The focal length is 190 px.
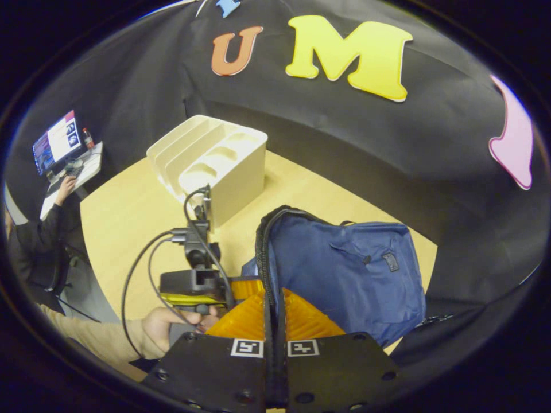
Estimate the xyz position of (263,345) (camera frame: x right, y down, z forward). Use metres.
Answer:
(-0.005, 0.069, 0.061)

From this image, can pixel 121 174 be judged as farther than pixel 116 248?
Yes

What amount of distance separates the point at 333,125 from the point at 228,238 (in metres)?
0.44

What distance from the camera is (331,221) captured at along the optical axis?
1.579ft

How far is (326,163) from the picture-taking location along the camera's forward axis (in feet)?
1.83

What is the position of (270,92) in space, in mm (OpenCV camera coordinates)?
(-13, -456, 548)

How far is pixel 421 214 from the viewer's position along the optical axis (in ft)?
1.29

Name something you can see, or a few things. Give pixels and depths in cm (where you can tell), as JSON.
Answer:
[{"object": "blue schoolbag", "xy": [350, 269]}, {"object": "table", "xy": [137, 213], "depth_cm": 52.5}, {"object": "laptop", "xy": [58, 143]}, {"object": "white bookshelf", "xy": [212, 160], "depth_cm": 42.8}]

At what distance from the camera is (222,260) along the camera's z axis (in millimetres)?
408

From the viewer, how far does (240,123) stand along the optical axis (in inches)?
29.18

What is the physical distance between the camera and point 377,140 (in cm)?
38.9

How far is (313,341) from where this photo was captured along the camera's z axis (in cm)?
6.3

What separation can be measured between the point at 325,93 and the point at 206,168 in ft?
1.28

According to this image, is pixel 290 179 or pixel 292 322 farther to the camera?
pixel 290 179

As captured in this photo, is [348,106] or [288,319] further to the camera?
[348,106]

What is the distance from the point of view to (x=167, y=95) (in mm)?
718

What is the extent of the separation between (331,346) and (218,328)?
0.06 meters

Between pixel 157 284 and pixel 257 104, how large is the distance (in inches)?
29.21
